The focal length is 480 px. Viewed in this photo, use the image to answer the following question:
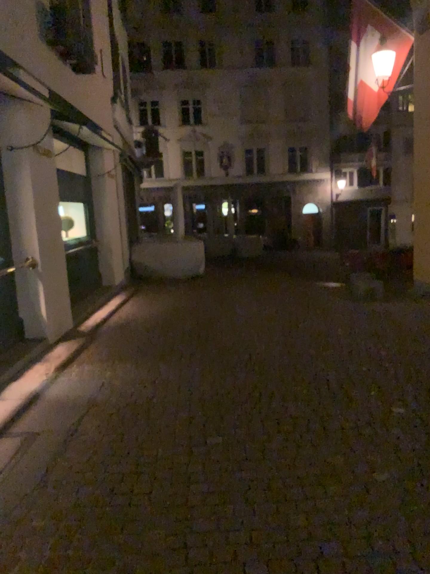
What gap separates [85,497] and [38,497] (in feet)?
0.81

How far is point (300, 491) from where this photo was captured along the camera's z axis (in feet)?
8.42

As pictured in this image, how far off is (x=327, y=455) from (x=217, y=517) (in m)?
0.87

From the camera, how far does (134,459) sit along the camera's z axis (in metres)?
2.94

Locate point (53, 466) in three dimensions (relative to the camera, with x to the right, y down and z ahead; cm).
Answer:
(-95, 110, 284)

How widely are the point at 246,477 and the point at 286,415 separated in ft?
2.92

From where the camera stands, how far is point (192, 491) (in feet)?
8.56

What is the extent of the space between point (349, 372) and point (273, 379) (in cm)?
71

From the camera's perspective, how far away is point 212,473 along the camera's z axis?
279cm

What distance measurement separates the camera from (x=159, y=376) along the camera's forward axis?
4.45 m

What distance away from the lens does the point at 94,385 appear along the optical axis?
420 cm

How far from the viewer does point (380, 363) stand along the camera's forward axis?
15.0 feet

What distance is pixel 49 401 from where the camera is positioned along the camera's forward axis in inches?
151

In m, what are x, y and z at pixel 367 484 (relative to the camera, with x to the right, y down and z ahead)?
(0.83, 1.10, 2.60)

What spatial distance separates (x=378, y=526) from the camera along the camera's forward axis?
2266 mm

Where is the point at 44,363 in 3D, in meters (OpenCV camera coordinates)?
(-1.70, 0.83, 4.82)
